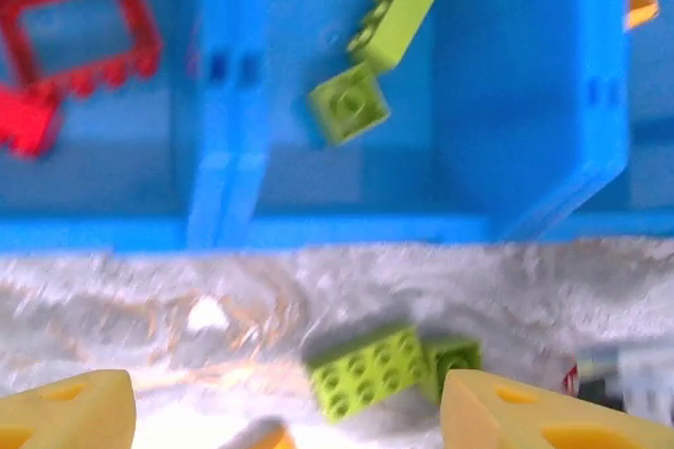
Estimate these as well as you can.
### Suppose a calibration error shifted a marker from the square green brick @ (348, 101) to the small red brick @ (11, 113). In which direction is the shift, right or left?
left

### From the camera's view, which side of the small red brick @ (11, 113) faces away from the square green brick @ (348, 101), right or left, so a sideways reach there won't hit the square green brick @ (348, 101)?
left

